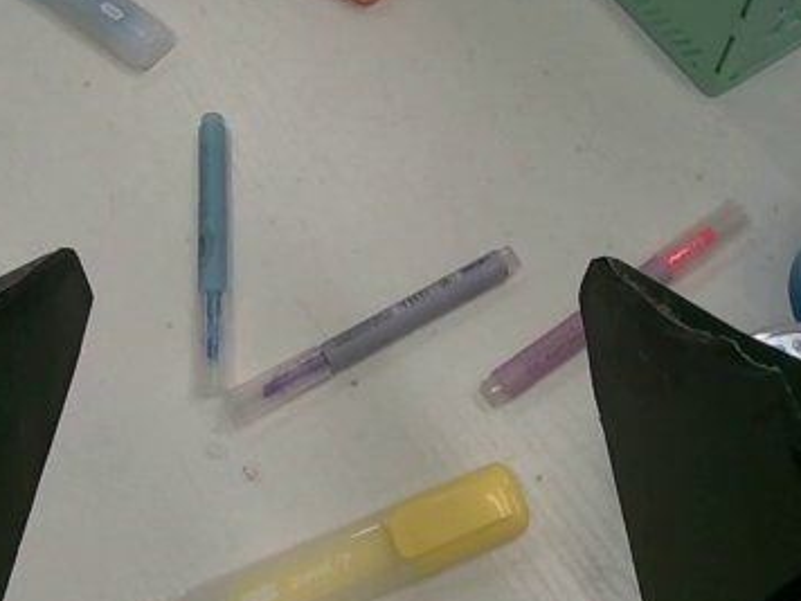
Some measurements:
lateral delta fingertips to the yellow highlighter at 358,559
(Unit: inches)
Approximately 0.1 inches right.
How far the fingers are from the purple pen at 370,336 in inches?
I estimate 7.1 inches.
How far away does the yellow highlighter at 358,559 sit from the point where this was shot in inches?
It's roughly 11.1 inches from the lens.
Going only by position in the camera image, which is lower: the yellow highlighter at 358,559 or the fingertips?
In the camera image, the yellow highlighter at 358,559 appears lower than the fingertips.
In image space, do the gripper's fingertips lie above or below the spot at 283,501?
The gripper's fingertips appear above the spot at 283,501 in the image.
